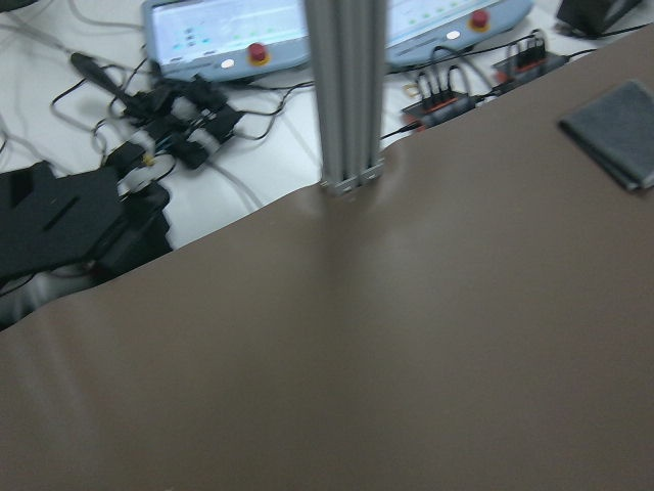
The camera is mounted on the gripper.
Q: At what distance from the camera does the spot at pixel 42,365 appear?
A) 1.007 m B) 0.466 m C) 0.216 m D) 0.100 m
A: B)
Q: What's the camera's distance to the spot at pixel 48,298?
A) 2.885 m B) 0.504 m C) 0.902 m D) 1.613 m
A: B)
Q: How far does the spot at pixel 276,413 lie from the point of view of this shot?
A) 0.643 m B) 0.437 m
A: B)
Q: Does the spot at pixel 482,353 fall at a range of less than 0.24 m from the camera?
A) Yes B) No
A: B)
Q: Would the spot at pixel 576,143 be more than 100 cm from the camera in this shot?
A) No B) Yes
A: A)
